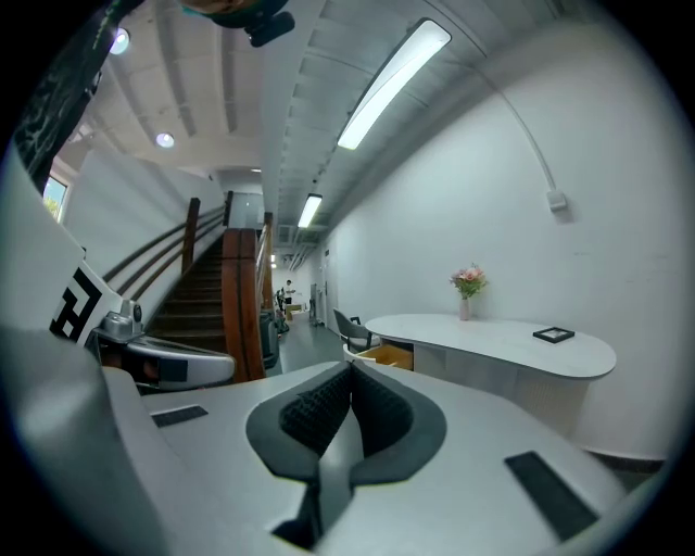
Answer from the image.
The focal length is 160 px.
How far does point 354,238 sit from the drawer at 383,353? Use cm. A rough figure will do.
185
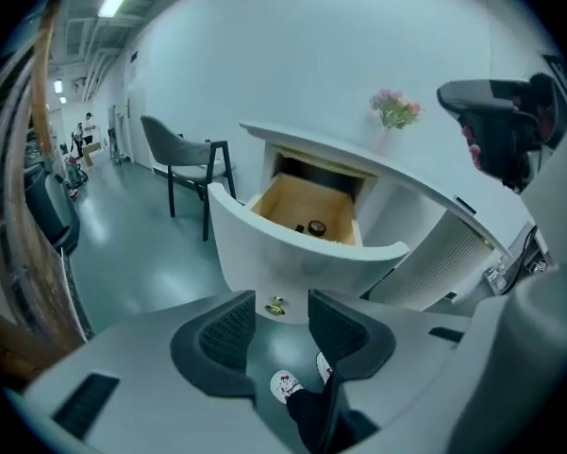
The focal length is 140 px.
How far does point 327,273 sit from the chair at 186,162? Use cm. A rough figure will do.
82
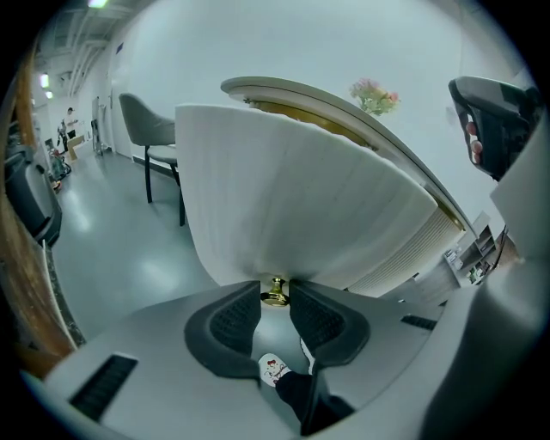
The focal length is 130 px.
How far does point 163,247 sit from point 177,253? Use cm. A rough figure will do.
11
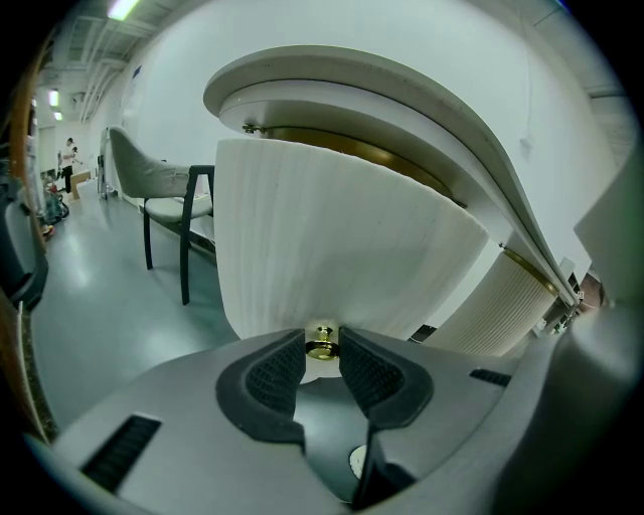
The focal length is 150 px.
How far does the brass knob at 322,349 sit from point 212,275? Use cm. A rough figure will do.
100
